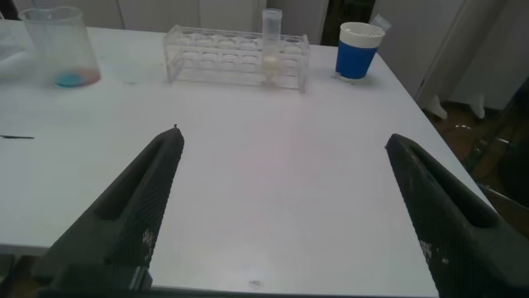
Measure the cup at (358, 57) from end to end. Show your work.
True size ≈ 9.9 cm
Edges: (356, 79), (363, 23)
Size in the image = √((363 - 356)² + (79 - 23)²) = 56 px
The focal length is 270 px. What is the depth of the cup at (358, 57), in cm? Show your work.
Depth = focal length × true size / size in the image = 270 × 9.9 / 56 = 47.7 cm
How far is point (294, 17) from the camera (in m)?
1.191
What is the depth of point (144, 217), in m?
0.084
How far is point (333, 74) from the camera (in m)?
0.531
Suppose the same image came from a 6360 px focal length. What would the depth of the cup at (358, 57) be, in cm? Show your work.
Depth = focal length × true size / size in the image = 6360 × 9.9 / 56 = 1124.4 cm
